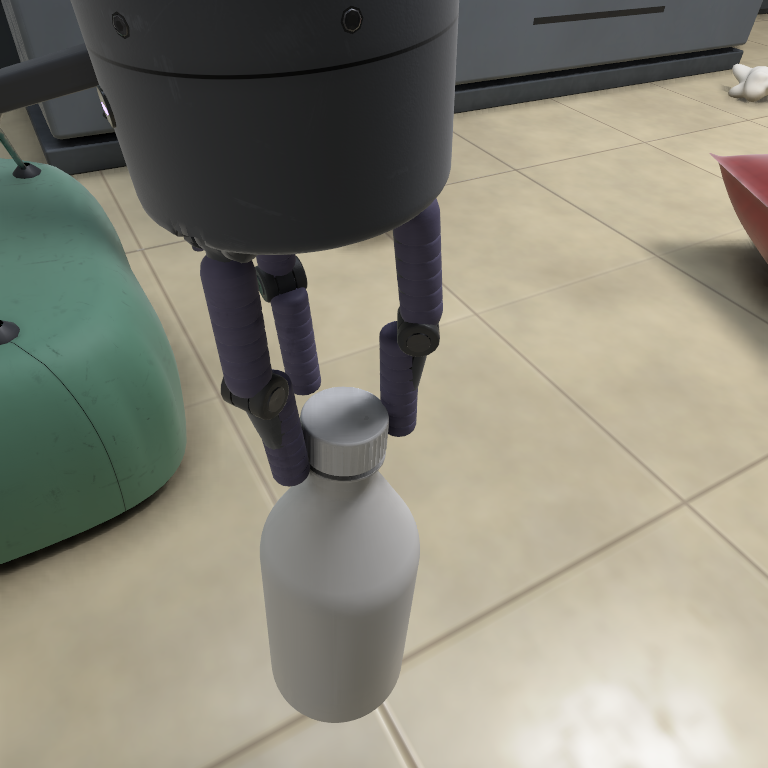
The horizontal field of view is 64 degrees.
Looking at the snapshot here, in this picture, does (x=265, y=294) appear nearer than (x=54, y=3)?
Yes

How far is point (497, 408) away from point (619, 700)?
323 mm

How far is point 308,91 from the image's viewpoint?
113 mm

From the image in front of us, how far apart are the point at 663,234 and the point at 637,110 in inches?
25.55

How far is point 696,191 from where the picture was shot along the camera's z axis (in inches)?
46.24

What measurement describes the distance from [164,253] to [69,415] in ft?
1.686

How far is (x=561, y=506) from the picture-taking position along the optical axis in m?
0.609

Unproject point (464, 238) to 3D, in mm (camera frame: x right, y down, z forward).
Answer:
(131, -237, 1000)

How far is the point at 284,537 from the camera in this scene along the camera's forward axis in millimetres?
245

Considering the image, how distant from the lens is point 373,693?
0.297m

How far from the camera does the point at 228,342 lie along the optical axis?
16.3cm

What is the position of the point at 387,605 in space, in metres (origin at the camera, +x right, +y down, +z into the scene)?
(0.001, 0.090, 0.249)

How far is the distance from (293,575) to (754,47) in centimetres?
250.0

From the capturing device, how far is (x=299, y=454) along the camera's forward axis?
0.690ft

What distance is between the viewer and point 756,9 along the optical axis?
172.0 centimetres

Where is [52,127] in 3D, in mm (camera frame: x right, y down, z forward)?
(-565, -438, 1049)

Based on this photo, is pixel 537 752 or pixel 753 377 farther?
pixel 753 377

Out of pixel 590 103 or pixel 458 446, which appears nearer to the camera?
pixel 458 446

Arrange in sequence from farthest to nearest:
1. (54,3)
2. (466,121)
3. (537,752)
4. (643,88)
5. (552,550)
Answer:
1. (643,88)
2. (466,121)
3. (54,3)
4. (552,550)
5. (537,752)

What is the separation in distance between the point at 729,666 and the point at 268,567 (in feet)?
1.434

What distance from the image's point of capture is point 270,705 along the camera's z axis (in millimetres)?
460

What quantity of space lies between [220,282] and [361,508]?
11.5 centimetres

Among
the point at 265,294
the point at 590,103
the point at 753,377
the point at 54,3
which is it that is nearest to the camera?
the point at 265,294
